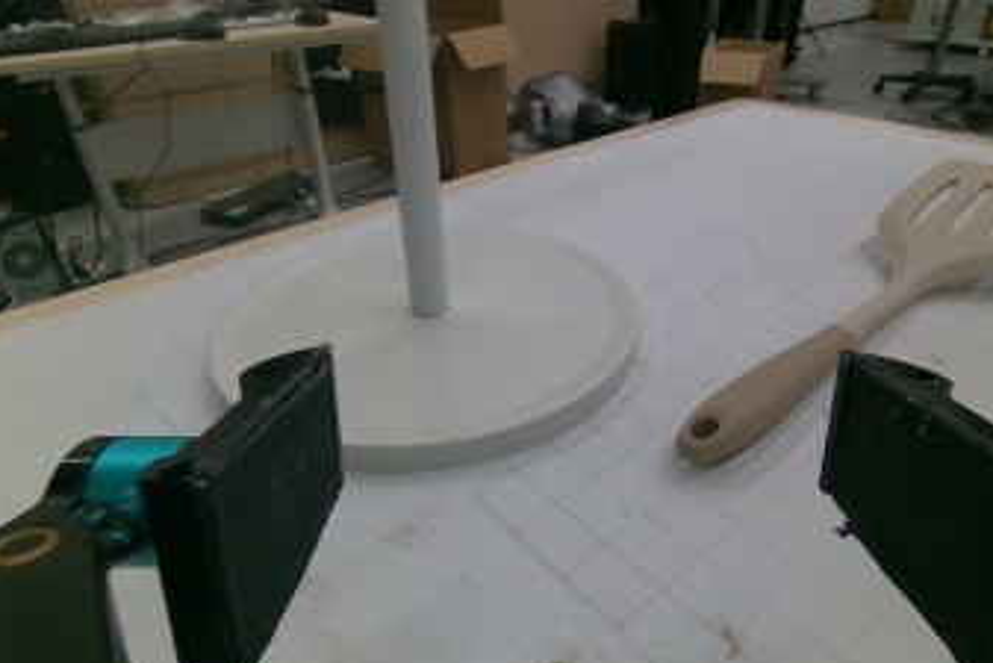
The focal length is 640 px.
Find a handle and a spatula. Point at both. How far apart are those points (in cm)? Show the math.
Handle: at (746, 408), depth ≈ 24.4 cm
Spatula: at (941, 228), depth ≈ 35.5 cm
Offset in the image plane ≈ 17.5 cm
Depth offset = 35.5 − 24.4 = 11.1 cm
Total distance = √(offset in the image plane² + depth offset²) = √(17.5² + 11.1²) = 20.7 cm
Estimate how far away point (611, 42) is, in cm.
302.6
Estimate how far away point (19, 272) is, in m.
1.376
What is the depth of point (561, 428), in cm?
25.9
